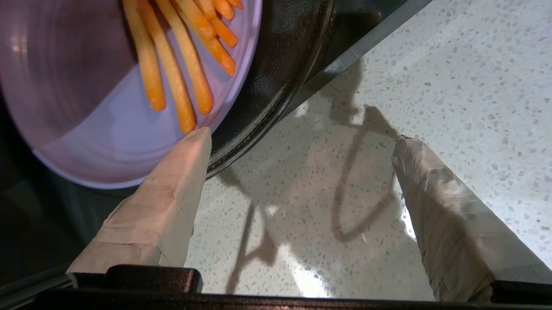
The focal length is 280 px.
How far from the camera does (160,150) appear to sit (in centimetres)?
17.7

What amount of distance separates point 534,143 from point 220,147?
0.195 m

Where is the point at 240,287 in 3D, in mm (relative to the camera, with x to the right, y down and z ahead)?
(-30, 111, 231)

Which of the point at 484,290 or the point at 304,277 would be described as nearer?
the point at 484,290

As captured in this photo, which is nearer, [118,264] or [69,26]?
[118,264]

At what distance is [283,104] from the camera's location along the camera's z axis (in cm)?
15.1

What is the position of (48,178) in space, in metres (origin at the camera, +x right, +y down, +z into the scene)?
(-0.179, 0.019, 0.216)

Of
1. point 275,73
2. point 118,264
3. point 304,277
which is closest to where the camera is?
point 118,264

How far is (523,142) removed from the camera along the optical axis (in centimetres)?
17.4

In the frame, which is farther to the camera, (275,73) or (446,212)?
(275,73)

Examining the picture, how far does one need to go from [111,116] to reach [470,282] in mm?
208

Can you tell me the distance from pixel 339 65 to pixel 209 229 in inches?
6.59

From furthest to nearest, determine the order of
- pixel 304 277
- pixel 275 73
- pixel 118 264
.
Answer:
1. pixel 304 277
2. pixel 275 73
3. pixel 118 264

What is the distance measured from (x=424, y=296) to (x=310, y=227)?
0.298 feet

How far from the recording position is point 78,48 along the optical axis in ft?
0.626

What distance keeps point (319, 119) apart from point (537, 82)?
0.452 feet

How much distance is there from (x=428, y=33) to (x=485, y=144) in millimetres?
84

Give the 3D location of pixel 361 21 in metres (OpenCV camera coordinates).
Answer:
(0.046, -0.073, 0.150)

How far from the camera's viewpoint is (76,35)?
190 millimetres

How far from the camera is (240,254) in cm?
23.1

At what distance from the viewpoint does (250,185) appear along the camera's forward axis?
0.746 feet

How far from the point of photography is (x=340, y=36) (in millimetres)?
153

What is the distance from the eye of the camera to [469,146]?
0.183 metres
